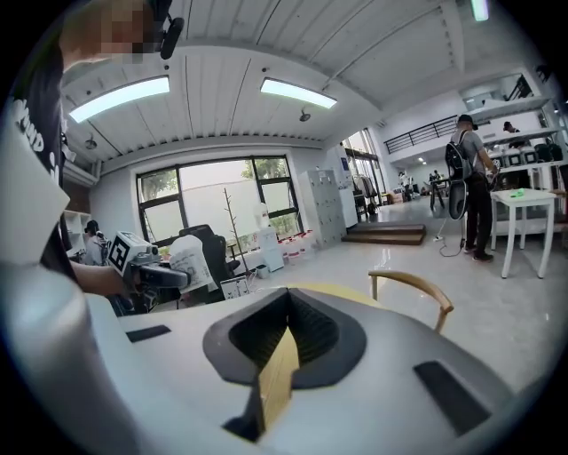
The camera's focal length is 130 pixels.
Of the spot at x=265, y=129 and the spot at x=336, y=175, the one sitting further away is the spot at x=336, y=175.
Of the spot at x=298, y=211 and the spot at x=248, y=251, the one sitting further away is the spot at x=298, y=211.
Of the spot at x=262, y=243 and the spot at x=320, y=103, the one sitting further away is the spot at x=262, y=243.
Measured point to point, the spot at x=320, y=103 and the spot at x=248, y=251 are 3.18 m apart.
